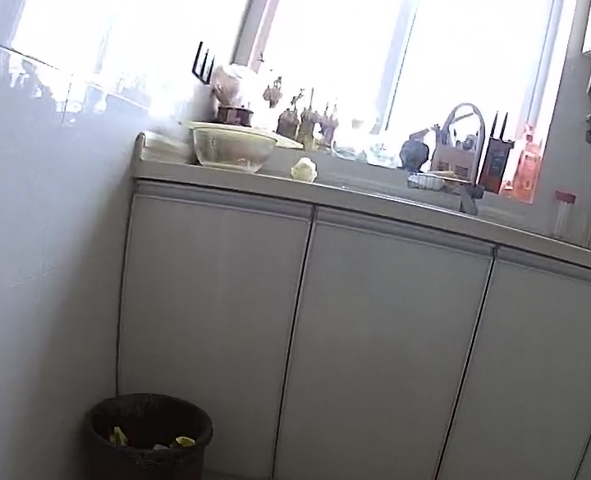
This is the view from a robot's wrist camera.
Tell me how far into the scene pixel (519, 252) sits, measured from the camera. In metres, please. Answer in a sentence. The depth is 1.05 meters.
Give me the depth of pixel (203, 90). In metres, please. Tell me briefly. Estimated at 1.49 meters.
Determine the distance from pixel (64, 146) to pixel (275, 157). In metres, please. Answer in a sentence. I'd say 0.71 meters.
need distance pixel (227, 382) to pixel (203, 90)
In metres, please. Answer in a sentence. The distance is about 0.87 meters.
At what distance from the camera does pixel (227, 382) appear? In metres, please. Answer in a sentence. I'd say 1.10 meters.
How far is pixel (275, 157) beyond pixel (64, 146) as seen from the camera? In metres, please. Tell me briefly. About 0.63 meters.
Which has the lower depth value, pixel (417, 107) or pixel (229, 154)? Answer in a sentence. Pixel (229, 154) is nearer the lens.
